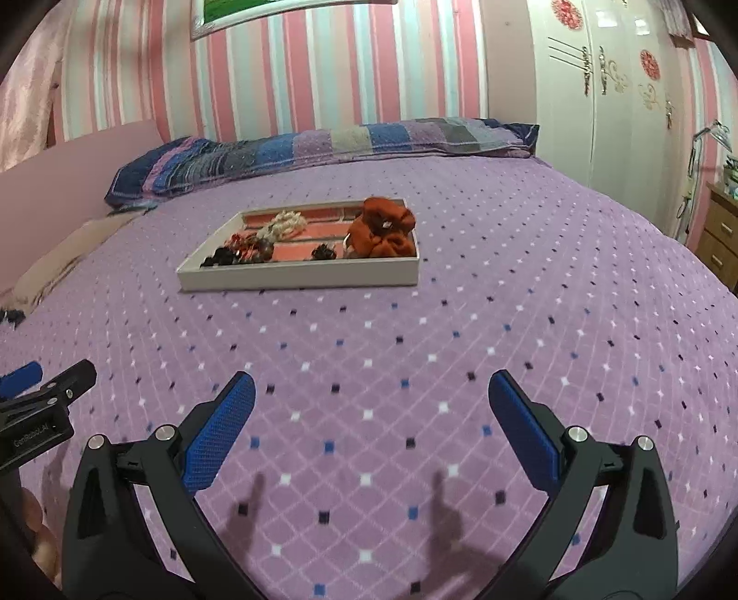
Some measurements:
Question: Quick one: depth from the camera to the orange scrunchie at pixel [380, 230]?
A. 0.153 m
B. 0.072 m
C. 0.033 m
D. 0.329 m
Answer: D.

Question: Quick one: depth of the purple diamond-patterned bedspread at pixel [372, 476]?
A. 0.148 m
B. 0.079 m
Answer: A.

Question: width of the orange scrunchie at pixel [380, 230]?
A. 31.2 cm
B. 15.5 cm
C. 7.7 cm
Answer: C.

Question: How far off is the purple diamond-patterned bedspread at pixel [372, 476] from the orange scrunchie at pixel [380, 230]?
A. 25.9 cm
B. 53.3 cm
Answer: A.

